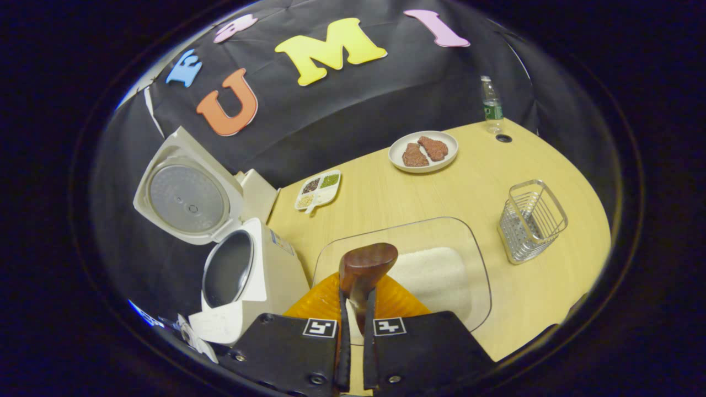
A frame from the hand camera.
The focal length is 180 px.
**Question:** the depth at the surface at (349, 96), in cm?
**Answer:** Roughly 52.2 centimetres from the viewpoint.

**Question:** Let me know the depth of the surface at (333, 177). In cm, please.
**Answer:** Approximately 56.2 centimetres.

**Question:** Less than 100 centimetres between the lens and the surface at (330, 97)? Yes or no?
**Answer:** yes

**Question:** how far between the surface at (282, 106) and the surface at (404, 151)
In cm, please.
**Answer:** Around 48.4 centimetres.

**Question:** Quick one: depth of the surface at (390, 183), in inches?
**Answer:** 17.3 inches.

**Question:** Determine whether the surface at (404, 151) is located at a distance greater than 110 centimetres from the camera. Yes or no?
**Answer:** no

